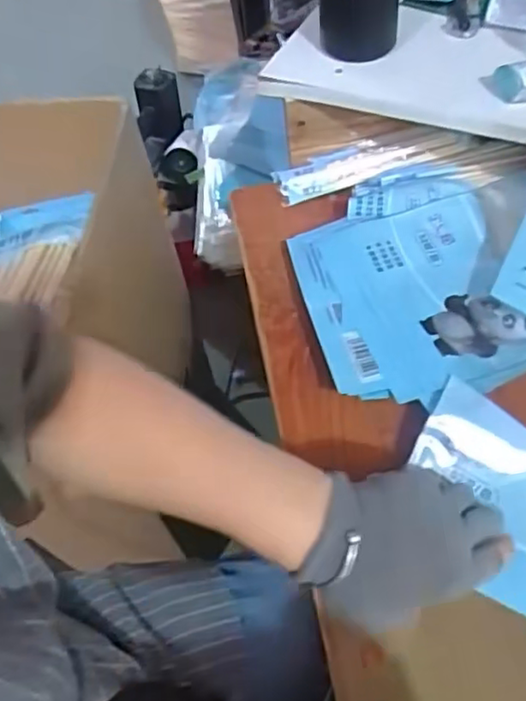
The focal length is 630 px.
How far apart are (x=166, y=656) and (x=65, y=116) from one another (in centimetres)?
57.2

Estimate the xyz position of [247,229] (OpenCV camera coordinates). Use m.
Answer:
(-0.016, -0.133, 0.675)

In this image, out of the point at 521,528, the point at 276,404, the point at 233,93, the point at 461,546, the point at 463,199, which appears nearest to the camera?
the point at 461,546

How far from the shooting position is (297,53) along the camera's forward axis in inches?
25.56

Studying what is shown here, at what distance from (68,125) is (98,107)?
0.167 feet

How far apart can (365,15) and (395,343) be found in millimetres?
333

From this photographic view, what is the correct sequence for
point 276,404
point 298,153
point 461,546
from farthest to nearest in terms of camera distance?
1. point 298,153
2. point 276,404
3. point 461,546

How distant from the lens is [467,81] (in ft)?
1.912

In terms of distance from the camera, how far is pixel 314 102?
2.021 ft

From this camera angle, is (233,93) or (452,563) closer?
(452,563)

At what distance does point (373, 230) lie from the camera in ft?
1.965

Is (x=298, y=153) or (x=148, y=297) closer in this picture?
(x=298, y=153)

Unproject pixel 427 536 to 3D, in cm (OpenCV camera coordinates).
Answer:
(9.7, 10.7, 37.0)

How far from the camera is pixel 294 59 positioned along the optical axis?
64.1 centimetres

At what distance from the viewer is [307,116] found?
0.640 metres

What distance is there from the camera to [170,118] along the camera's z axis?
115.0cm

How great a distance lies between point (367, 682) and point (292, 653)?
64 mm

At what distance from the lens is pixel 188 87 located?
5.903 feet

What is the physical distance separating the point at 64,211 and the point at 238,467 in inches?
22.83

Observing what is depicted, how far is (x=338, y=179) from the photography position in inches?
25.68

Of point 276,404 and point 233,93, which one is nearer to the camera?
point 276,404

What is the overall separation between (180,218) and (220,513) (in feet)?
3.183

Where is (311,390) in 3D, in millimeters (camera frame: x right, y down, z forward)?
(42, 33, 539)
